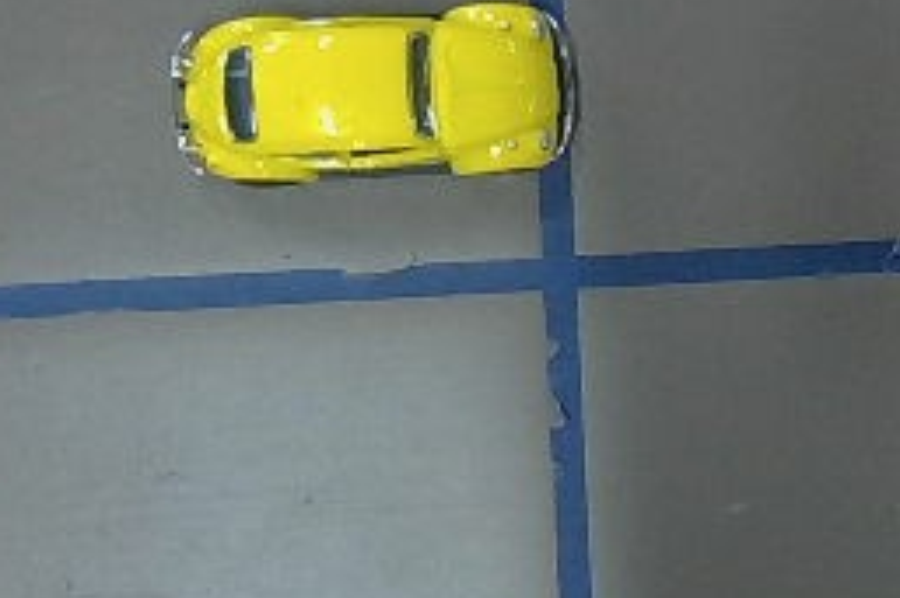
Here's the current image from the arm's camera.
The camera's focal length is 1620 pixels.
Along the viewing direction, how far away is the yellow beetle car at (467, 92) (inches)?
Depth: 17.5 in.

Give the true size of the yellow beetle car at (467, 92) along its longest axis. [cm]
Around 11.1 cm long.

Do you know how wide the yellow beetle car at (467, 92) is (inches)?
1.6 in, roughly.

